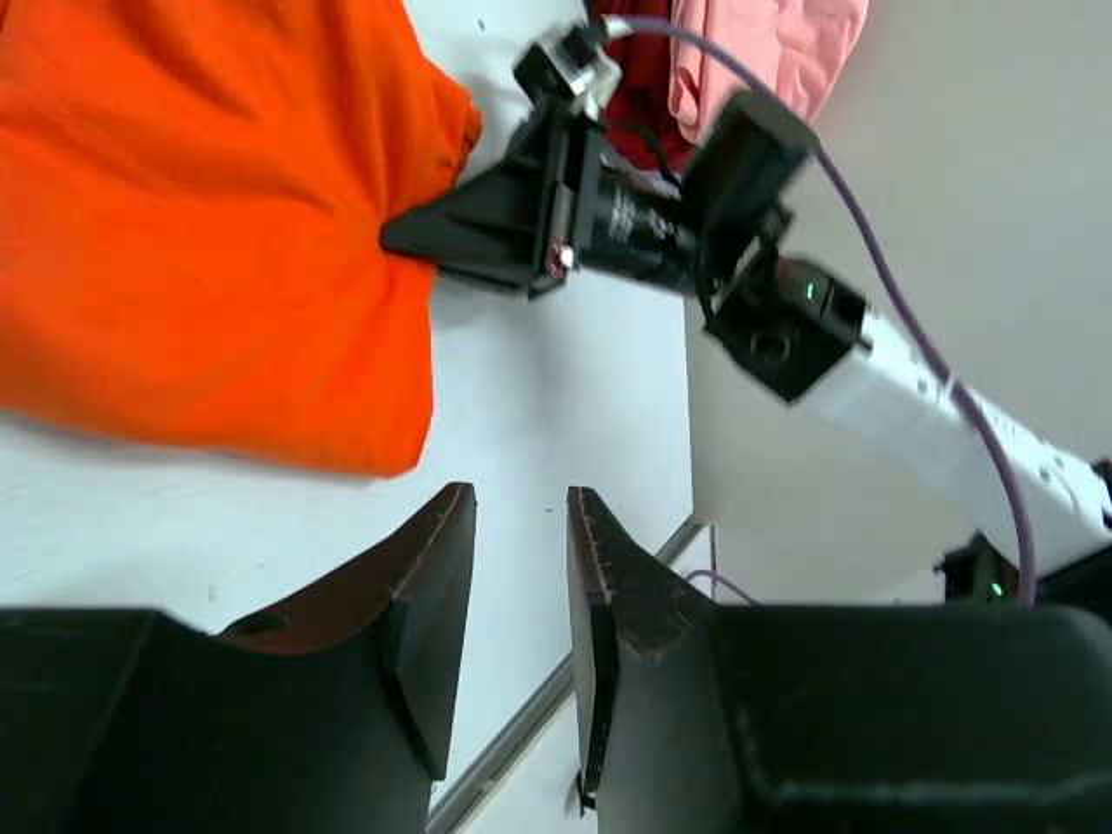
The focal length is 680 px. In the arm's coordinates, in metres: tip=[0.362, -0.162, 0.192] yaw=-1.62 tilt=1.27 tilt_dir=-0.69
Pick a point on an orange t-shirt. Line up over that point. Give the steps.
Orange t-shirt: pixel (211, 157)
Where the gripper would land: (70, 468)
Gap right in the picture ≈ 0.048 m
Gap up in the picture ≈ 0.122 m
Picture right, in the arm's axes = (cos(yaw), sin(yaw)) = (cos(-1.62), sin(-1.62)) = (-0.049, -0.999)
Picture up, in the arm's axes = (-sin(yaw), cos(yaw)) = (0.999, -0.049)
Move = gap right · picture right + gap up · picture up = 0.048 · (-0.049, -0.999) + 0.122 · (0.999, -0.049) = (0.120, -0.054) m
Target = tip + move = (0.362, -0.162) + (0.120, -0.054) = (0.482, -0.216) m
Length of the move = √(0.120² + (-0.054)²) = 0.132 m
Lined up before the move (within 0.02 m)? 0.132 ≥ 0.02, so no
